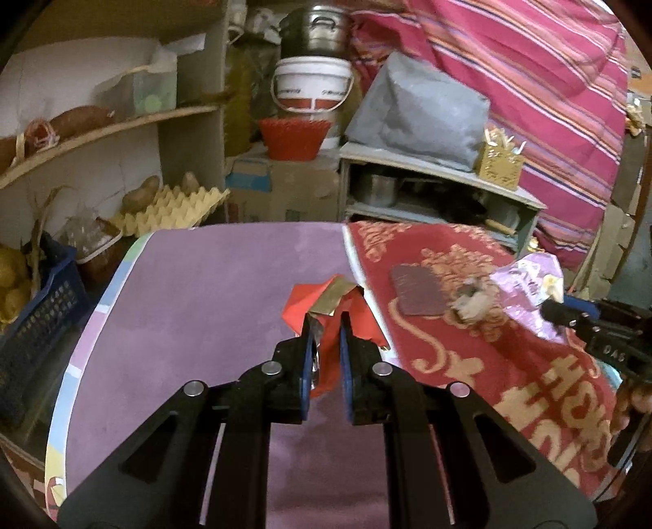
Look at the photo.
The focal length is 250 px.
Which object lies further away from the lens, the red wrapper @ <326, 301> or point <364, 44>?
Point <364, 44> is the more distant one.
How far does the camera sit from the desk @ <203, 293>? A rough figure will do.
Estimated at 28 centimeters.
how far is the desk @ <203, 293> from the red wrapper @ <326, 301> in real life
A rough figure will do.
The distance is about 22 centimeters.
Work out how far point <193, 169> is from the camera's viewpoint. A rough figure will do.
Depth: 68 centimeters.
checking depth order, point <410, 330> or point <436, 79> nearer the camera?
Point <410, 330> is in front.
